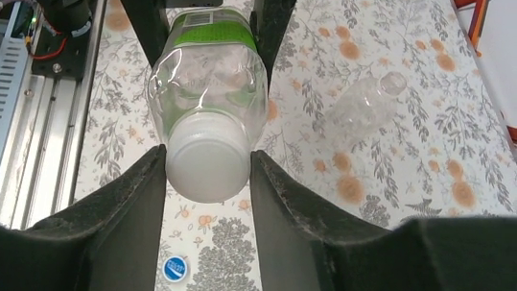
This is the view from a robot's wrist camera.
estimated width of the blue cap: 3 cm
the blue cap camera depth: 44 cm
